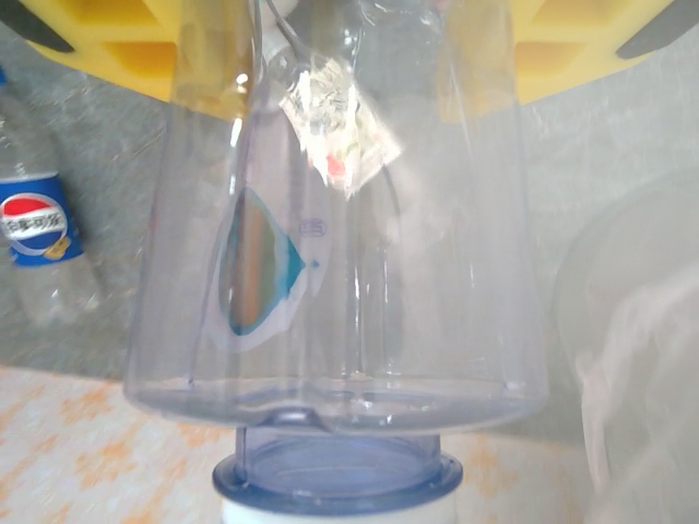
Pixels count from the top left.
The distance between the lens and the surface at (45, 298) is 39.3 cm.
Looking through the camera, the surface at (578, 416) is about 40.5 cm away.
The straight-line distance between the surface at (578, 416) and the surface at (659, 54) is 31.1 cm.
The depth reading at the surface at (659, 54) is 28.9 cm.
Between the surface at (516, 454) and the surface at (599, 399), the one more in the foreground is the surface at (599, 399).
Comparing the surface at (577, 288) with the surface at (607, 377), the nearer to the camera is the surface at (607, 377).
